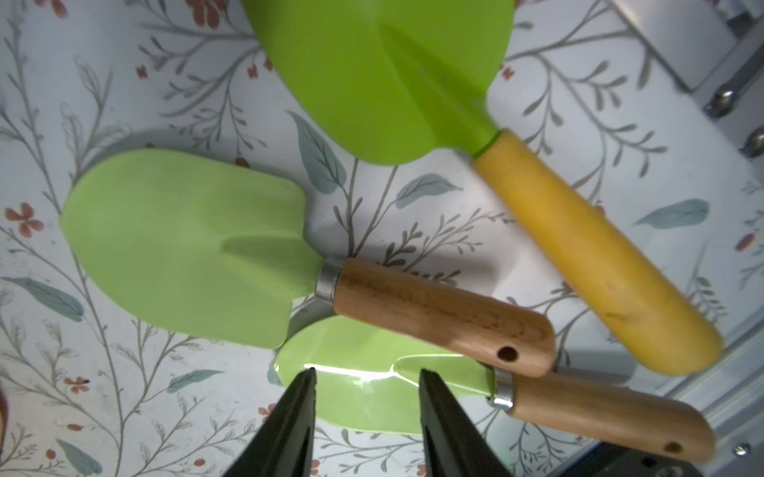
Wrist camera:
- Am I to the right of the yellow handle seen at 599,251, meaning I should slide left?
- no
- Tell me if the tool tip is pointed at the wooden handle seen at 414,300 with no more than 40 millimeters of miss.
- yes
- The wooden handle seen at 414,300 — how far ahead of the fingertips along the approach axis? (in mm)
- about 15 millimeters
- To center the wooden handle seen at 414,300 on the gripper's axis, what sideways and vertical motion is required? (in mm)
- 15 millimeters right / 24 millimeters up
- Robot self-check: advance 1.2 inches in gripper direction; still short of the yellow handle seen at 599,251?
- no
